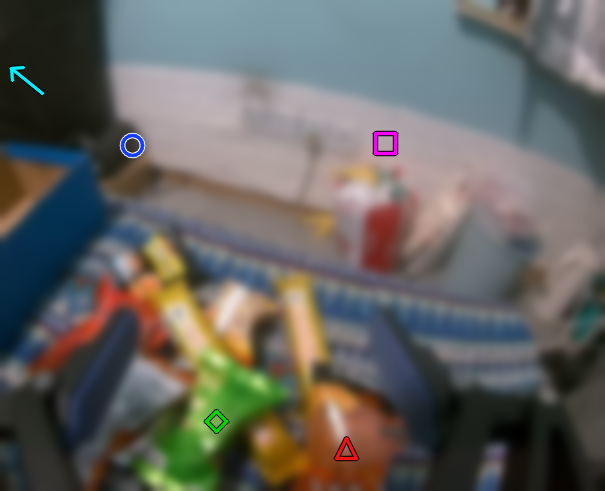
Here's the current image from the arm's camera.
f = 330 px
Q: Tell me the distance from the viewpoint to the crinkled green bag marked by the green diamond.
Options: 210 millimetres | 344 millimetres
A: 210 millimetres
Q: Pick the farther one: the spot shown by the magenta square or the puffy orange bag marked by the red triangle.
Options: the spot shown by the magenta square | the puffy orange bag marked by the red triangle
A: the spot shown by the magenta square
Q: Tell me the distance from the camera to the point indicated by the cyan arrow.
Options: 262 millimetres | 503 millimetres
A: 503 millimetres
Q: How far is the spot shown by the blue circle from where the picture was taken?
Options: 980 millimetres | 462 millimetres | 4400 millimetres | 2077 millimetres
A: 980 millimetres
